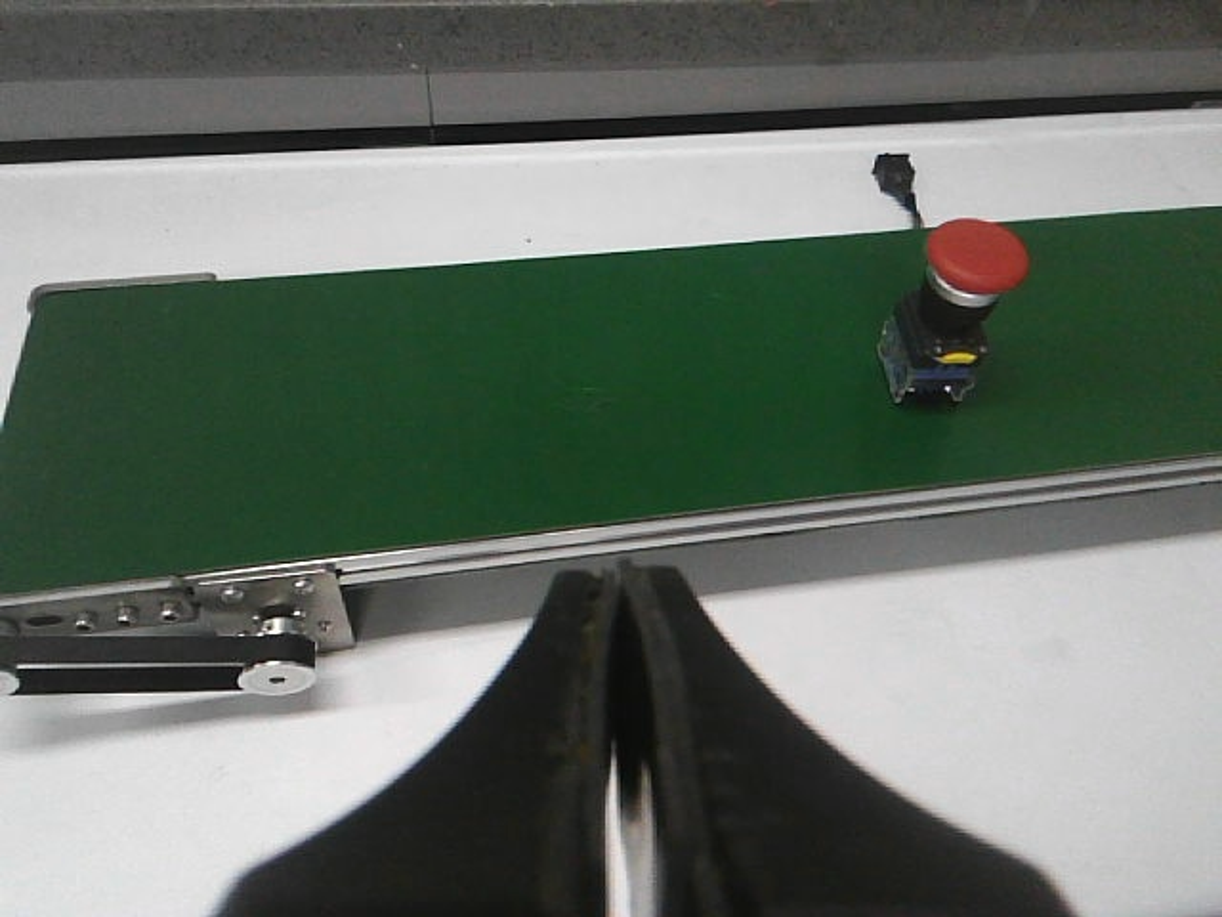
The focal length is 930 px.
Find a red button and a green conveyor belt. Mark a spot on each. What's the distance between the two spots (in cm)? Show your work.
Red button: pixel (978, 256), depth ≈ 34.0 cm
Green conveyor belt: pixel (281, 419), depth ≈ 37.8 cm
Gap across the image ≈ 27.2 cm
Depth gap = 37.8 - 34.0 = 3.8 cm
Total distance = sqrt(gap across the image^2 + depth gap^2) = sqrt(27.2^2 + 3.8^2) = 27.5 cm
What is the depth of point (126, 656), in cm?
32.7
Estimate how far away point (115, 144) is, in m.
0.568
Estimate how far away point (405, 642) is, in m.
0.397
